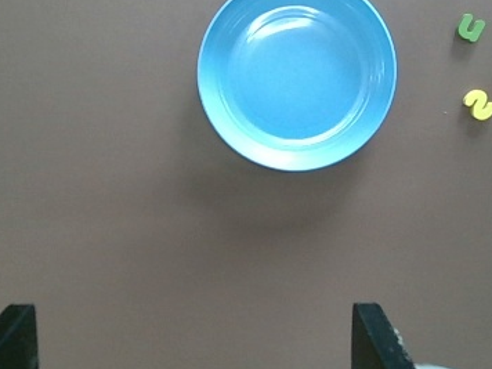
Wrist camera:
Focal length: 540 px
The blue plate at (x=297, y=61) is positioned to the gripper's right.
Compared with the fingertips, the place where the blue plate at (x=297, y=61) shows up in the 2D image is higher.
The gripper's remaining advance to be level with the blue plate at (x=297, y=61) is 39.3 cm.
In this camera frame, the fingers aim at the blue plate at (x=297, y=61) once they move up.
